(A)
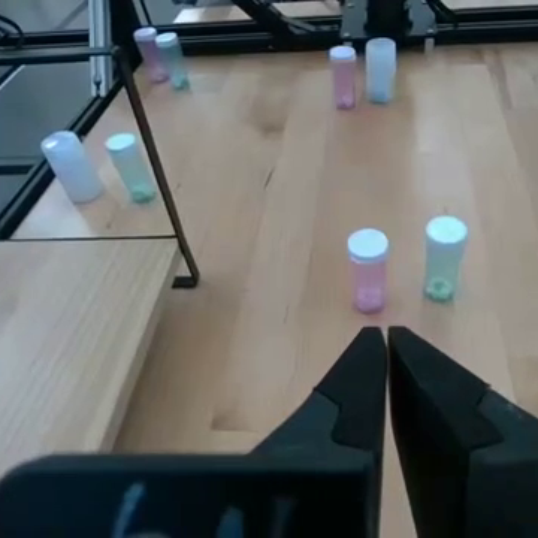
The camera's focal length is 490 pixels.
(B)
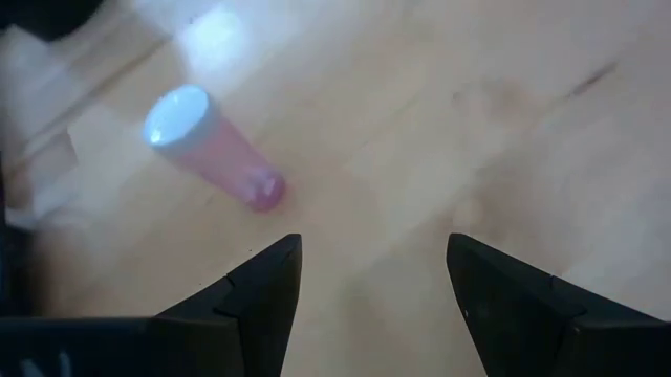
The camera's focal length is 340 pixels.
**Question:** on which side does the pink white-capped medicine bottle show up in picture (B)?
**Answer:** left

